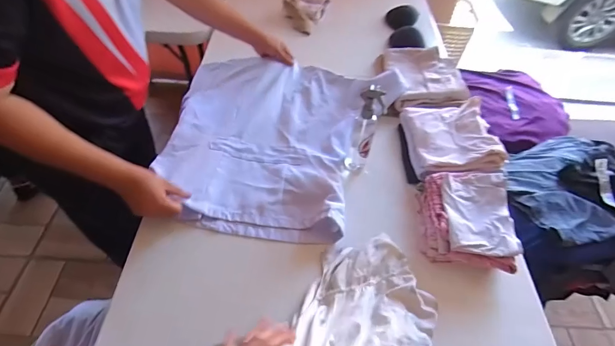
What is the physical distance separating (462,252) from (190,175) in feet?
1.811

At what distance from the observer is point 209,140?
805mm

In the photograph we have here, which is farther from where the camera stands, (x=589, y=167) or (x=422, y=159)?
(x=589, y=167)

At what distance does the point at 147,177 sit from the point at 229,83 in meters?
0.411

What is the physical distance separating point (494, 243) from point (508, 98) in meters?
0.939

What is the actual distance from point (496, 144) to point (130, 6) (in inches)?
30.79

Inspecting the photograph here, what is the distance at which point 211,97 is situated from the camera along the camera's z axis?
3.052 feet

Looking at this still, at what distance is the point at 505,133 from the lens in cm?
128.4

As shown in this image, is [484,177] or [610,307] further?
[610,307]

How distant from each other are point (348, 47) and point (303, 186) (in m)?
0.676

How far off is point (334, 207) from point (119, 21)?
0.512 m

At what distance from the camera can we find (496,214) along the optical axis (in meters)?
0.671

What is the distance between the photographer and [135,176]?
0.626 meters

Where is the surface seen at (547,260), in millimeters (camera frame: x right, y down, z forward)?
(587, 215, 862)

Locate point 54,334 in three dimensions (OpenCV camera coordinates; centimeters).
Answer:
(-61.6, 39.4, 83.4)

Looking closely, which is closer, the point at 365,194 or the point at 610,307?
the point at 365,194

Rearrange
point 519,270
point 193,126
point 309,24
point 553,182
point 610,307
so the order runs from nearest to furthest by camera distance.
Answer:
1. point 519,270
2. point 193,126
3. point 553,182
4. point 309,24
5. point 610,307

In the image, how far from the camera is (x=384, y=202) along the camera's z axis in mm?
787

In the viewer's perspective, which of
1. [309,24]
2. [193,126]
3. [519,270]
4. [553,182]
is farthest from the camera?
[309,24]

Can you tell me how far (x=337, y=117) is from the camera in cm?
91.6

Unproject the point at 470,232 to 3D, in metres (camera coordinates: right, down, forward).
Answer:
(0.295, 0.110, 0.641)

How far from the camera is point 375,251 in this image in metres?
0.644

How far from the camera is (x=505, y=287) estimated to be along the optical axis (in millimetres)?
631
